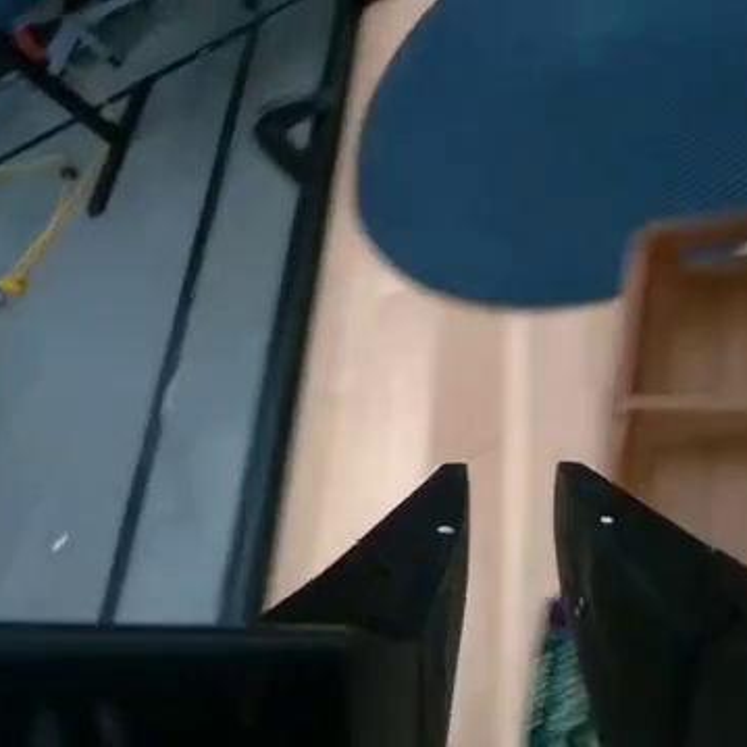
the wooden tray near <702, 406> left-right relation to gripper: right
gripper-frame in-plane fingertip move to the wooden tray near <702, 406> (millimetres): 89 to the right and 46 down
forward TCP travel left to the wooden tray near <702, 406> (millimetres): 152
